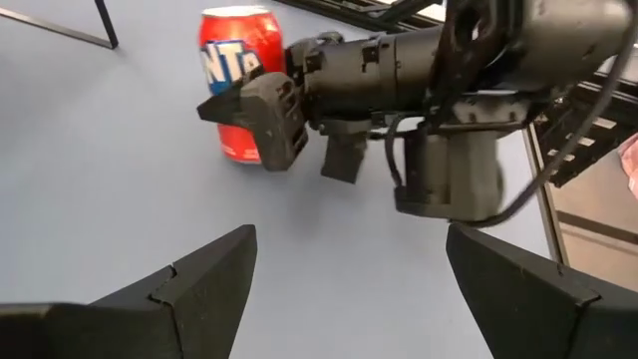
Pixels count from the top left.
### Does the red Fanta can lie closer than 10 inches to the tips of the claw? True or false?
True.

